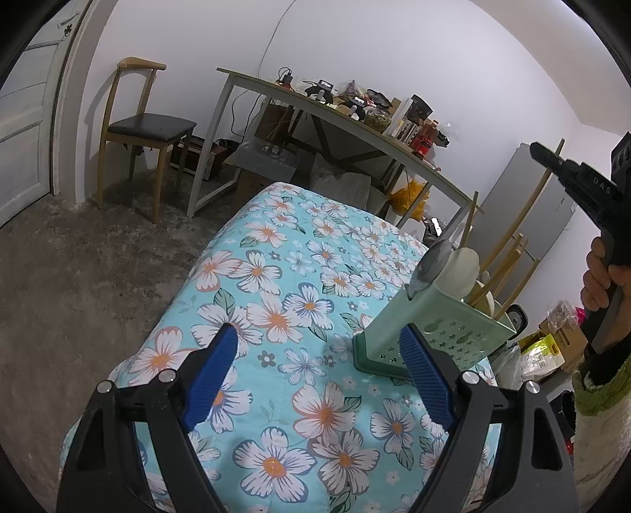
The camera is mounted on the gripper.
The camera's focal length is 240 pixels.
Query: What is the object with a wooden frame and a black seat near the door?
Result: It is a chair.
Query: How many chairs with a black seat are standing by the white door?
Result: There is one chair by the door.
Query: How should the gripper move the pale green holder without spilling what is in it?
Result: Grip it firmly, keep it upright and move it slowly so the utensils don't tip out.
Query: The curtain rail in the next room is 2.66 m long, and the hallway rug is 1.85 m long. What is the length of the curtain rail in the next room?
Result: 2.66 m
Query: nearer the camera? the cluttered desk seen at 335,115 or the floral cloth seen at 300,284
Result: floral cloth
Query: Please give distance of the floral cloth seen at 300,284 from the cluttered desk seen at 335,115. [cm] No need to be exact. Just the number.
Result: 70
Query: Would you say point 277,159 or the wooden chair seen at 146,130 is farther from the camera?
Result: point 277,159
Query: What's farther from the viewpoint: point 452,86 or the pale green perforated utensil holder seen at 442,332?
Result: point 452,86
